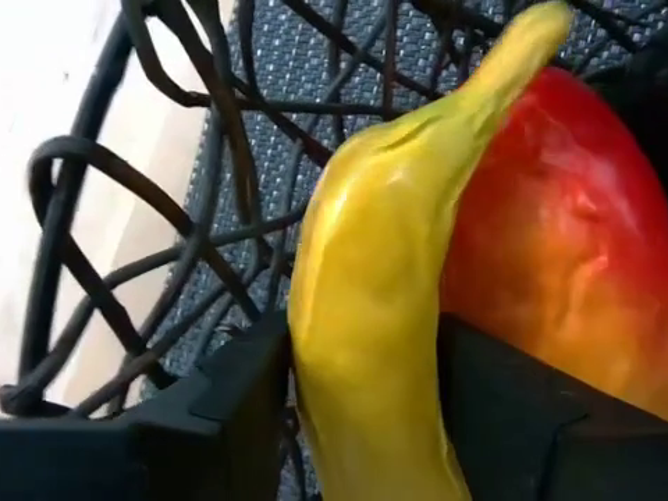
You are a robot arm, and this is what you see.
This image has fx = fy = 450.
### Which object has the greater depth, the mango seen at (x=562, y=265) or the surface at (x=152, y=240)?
the surface at (x=152, y=240)

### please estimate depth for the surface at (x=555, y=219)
about 9.4 cm

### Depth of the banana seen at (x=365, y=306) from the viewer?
about 8.0 cm

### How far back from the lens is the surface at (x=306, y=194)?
about 17.6 cm

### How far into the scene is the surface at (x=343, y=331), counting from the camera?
about 8.1 cm

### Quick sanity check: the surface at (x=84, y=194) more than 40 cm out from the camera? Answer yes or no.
no

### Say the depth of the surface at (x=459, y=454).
about 8.8 cm

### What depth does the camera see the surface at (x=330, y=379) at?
about 8.3 cm

